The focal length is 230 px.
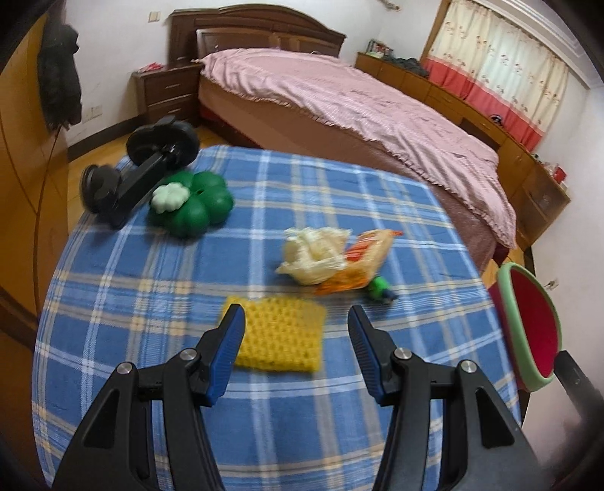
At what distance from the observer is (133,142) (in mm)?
225

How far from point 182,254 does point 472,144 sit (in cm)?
181.3

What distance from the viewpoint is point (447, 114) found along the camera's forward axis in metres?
2.065

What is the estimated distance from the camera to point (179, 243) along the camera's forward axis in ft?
0.691

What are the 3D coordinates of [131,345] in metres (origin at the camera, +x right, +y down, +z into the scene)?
(-0.137, 0.077, 0.141)

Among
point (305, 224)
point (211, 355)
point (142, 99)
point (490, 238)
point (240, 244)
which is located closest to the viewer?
point (211, 355)

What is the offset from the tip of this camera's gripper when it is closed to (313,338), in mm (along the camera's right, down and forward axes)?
(11, 34, 39)

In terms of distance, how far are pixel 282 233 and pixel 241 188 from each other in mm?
87

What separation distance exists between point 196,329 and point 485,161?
1592 millimetres

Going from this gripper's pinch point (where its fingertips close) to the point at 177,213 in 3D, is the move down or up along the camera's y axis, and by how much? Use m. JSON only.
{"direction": "up", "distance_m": 0.070}

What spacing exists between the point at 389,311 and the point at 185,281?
0.196 metres

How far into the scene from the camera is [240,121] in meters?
1.120

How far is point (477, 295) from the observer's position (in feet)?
0.820

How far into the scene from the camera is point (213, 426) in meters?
0.123

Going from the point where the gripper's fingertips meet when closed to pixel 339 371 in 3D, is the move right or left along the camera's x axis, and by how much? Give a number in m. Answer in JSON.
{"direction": "right", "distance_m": 0.033}

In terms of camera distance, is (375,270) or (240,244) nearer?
(375,270)

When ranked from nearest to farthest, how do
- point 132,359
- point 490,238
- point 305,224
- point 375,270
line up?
1. point 132,359
2. point 375,270
3. point 305,224
4. point 490,238

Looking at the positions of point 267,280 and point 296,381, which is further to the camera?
point 267,280

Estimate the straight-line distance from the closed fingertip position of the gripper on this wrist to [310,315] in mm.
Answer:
55

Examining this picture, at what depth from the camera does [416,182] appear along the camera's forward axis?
397 millimetres

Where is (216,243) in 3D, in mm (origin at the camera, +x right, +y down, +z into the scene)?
(-83, -7, 220)

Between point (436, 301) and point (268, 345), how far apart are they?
19.5cm

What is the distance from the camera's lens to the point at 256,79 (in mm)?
991

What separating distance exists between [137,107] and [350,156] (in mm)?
1656

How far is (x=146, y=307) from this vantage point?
16.4 centimetres

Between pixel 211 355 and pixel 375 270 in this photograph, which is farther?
pixel 375 270

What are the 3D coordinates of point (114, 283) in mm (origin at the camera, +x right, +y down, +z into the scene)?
(-175, 32, 166)
